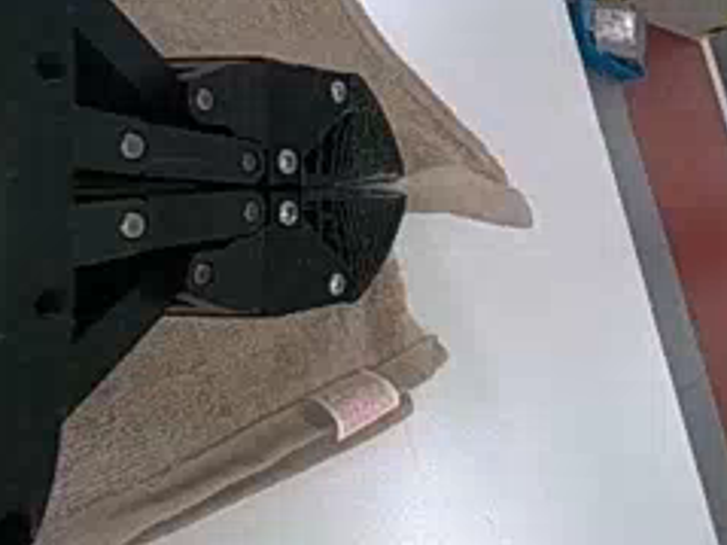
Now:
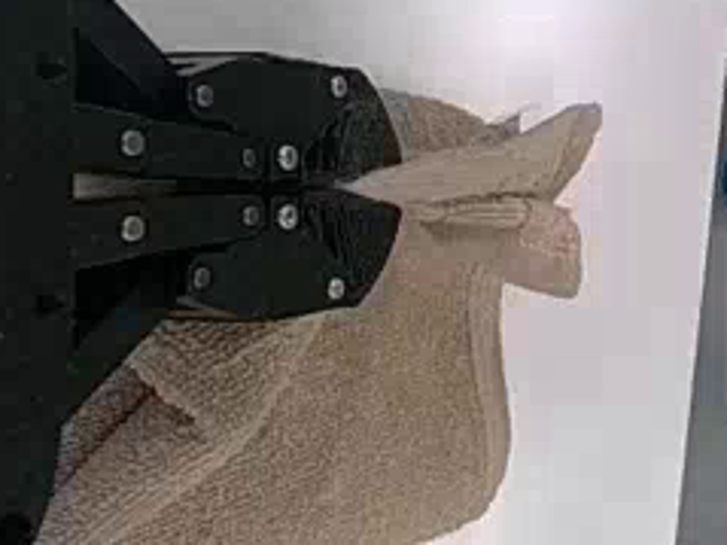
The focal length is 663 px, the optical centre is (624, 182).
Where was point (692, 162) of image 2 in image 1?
out of view
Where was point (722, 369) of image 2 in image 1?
[637, 215]
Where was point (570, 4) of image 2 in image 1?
out of view
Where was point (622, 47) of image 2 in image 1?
out of view
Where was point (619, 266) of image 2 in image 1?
out of view
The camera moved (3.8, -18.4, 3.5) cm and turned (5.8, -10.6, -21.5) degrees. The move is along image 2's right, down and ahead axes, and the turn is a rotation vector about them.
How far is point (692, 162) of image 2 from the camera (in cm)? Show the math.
Match in image 1: out of view, so can't triangulate
Depth by eye ≈ 50.1 cm
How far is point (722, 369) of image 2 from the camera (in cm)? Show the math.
Match in image 1: (637, 215)
Lens distortion: small
With the camera's turn undone = (637, 215) rotated by (-5.8, 10.6, 21.5) degrees = (733, 309)
Disparity in y = 309 − 369 = -60 px
Pixels from centre = 309 − 182 = 127 px
Depth = (focal length × move down − pixels from centre × move ahead) / disparity = (663 × (-18.4) − 127 × 3.5) / (-60) = (-12199.2 − 444.5) / (-60) = -12643.7 / (-60) = 210.7 cm
